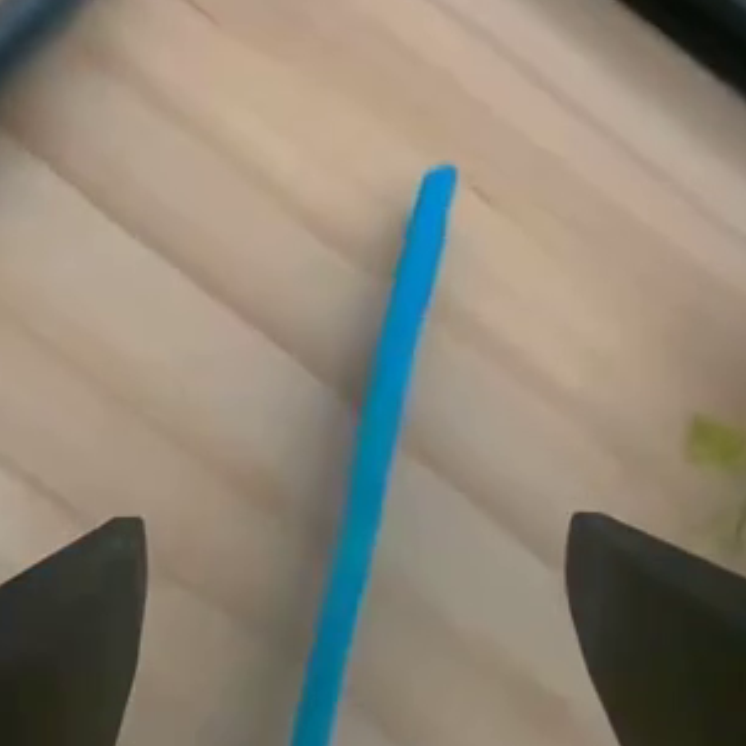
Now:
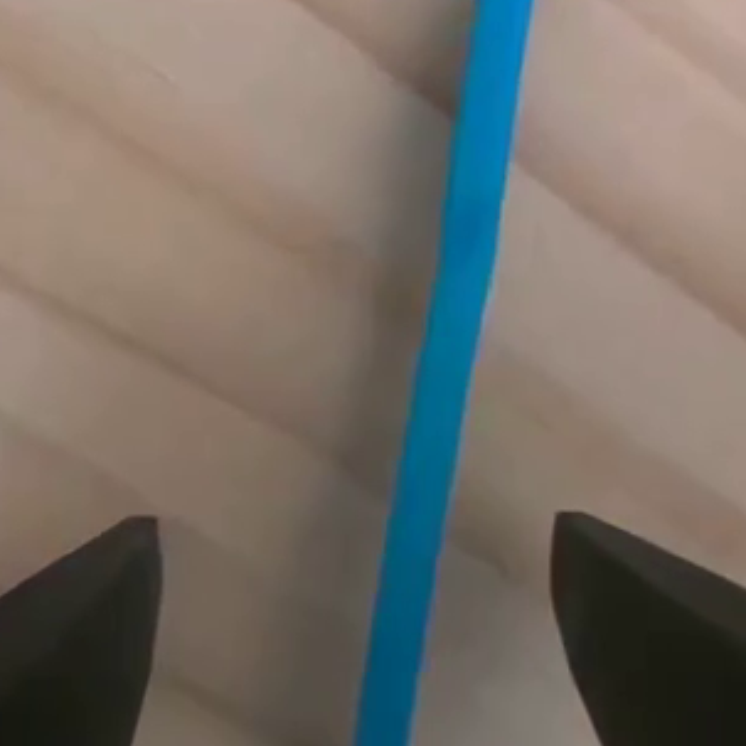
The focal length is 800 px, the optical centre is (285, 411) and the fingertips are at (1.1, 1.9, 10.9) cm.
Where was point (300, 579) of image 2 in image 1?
[232, 724]
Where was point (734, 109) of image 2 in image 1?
[556, 421]
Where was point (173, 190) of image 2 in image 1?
[167, 444]
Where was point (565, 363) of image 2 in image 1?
[434, 584]
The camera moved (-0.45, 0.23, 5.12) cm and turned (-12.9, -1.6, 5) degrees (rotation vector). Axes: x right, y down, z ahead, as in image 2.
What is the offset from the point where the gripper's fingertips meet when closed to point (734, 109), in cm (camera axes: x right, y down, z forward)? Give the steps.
In image 1: (556, 421)
Lens distortion: small
With the camera's turn undone = (556, 421) rotated by (12.9, 1.6, -5) degrees = (581, 212)
Parallax in x = 581 − 734 = -153 px
Pixels from centre = 581 − 285 = 296 px
Depth = (focal length × move right − pixels from centre × move ahead) / parallax = (800 × (-0.45) − 296 × 5.12) / (-153) = (-360 − 1515.52) / (-153) = -1875.52 / (-153) = 12.3 cm
Right of the camera = (x − centre x) × depth / focal length = (734 − 285) × 12.3 / 800 = 6.9 cm
Down from the camera = (y − centre y) × depth / focal length = (109 − 411) × 12.3 / 800 = -4.6 cm
Offset = (right, down, depth) − fingertips = (6.9, -4.6, 12.3) − (1.1, 1.9, 10.9) = (5.8, -6.5, 1.4) cm
Would the fingertips close on that exact spot? no
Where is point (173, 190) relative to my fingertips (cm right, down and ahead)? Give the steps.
In image 1: (167, 444)
Lens distortion: small
With the camera's turn undone = (167, 444) rotated by (12.9, 1.6, -5) degrees = (184, 272)
Parallax in y = 272 − 190 = 82 px
Pixels from centre = 272 − 411 = -139 px
Depth = (focal length × move down − pixels from centre × move ahead) / parallax = (800 × 0.23 − (-139) × 5.12) / 82 = (184 − (-711.68)) / 82 = 895.68 / 82 = 10.9 cm
Right of the camera = (x − centre x) × depth / focal length = (173 − 285) × 10.9 / 800 = -1.5 cm
Down from the camera = (y − centre y) × depth / focal length = (190 − 411) × 10.9 / 800 = -3.0 cm
Offset = (right, down, depth) − fingertips = (-1.5, -3.0, 10.9) − (1.1, 1.9, 10.9) = (-2.6, -4.9, 0.0) cm
Would the fingertips close on that exact spot? no
